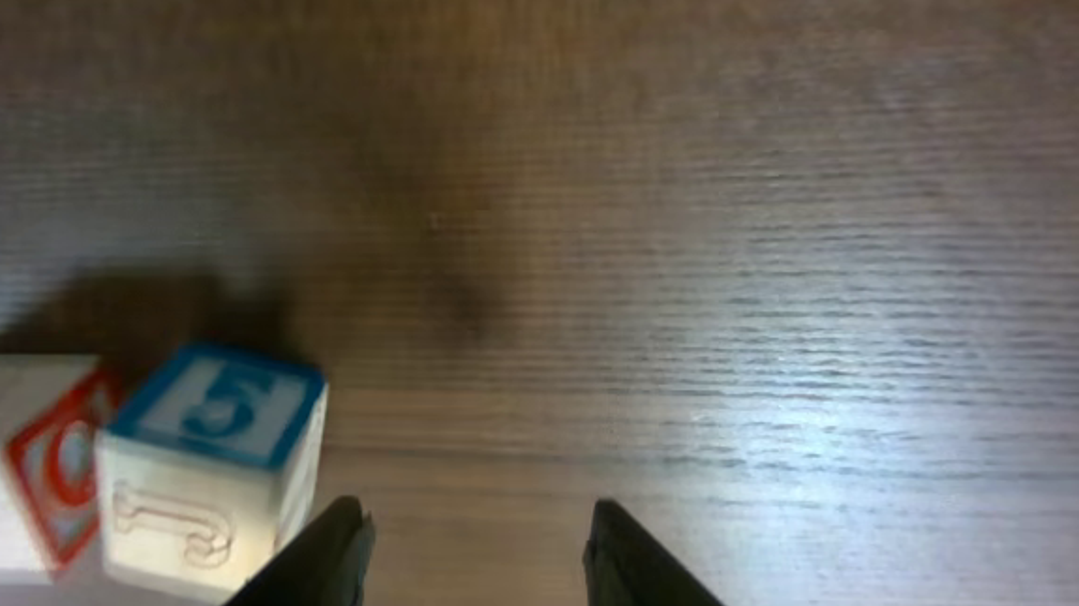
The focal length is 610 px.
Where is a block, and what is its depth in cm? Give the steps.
Location: (209, 445)
Opposite edges: (177, 594), (230, 350)
Apparent span = sqrt((230 - 177)^2 + (594 - 350)^2) = 250 px
Real span ≈ 4.4 cm
Distance = focal length * real span / apparent span = 610 * 4.4 / 250 = 10.7 cm
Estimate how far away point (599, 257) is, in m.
0.108
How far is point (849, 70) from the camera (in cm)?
9.2
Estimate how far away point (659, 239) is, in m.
0.105
